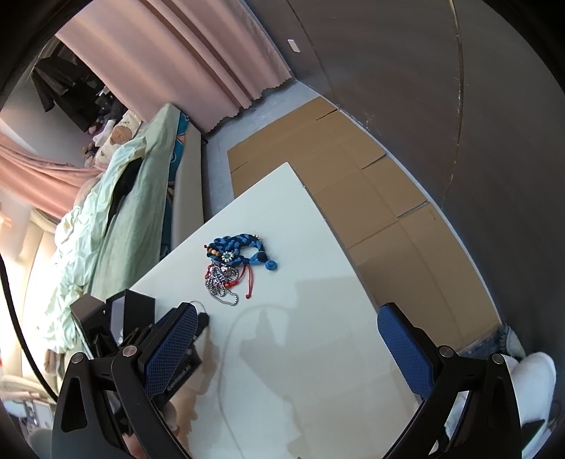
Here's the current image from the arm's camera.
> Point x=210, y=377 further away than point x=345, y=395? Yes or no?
yes
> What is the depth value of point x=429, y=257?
Maybe 52.7 cm.
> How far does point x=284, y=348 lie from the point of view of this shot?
About 18.7 cm from the camera.
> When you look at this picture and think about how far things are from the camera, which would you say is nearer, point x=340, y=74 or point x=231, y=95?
Looks like point x=340, y=74.
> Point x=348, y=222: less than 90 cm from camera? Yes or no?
yes
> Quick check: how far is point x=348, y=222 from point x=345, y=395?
About 60.3 cm, straight-line.
